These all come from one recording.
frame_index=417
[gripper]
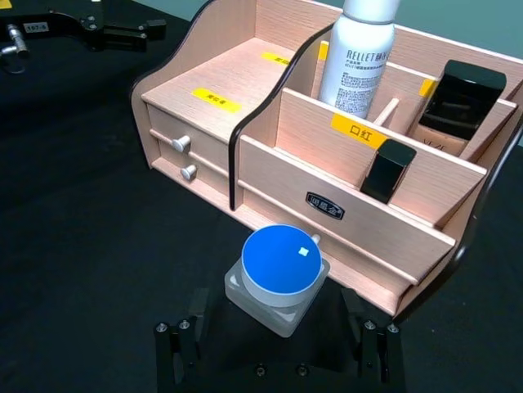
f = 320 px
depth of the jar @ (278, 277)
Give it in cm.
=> 20.5cm
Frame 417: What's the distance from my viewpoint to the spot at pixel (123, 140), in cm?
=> 36.8cm
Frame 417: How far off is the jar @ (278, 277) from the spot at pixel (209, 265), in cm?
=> 8.3cm
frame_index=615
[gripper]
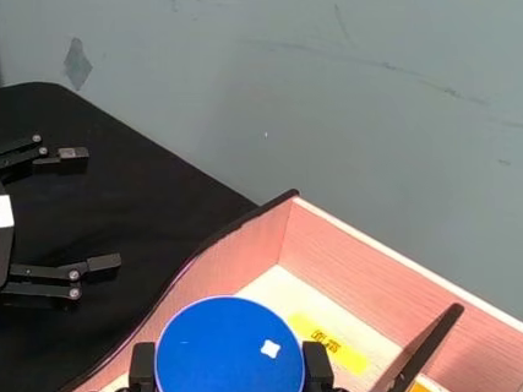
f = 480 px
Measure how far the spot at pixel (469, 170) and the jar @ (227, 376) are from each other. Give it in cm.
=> 29.5cm
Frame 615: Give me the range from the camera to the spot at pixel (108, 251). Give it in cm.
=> 42.4cm
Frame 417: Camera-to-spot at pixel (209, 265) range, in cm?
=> 26.8cm
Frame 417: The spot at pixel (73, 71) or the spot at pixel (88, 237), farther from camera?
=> the spot at pixel (73, 71)
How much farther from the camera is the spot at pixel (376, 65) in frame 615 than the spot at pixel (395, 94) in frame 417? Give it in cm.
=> 12.2cm
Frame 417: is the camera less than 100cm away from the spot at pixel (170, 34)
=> yes
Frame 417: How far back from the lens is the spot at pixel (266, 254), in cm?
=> 21.5cm
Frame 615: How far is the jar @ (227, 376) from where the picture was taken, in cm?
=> 14.4cm
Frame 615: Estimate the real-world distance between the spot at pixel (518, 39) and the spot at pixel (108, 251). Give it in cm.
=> 35.0cm
